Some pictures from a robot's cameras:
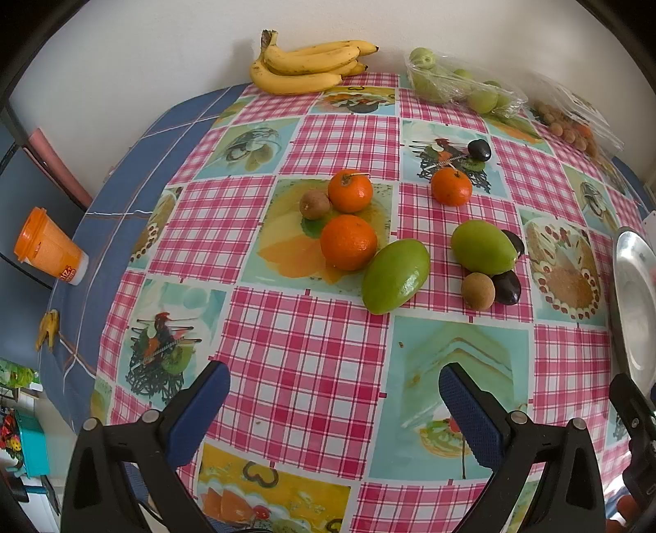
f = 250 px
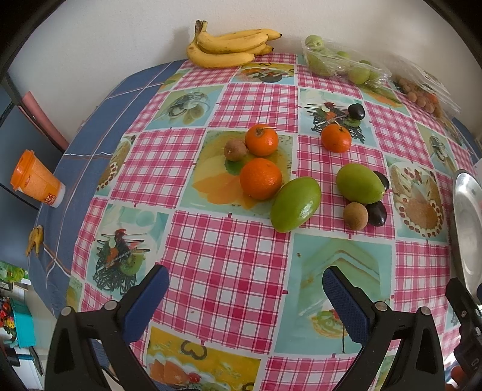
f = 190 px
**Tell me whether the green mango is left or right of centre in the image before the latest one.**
right

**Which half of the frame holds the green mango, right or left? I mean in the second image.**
right

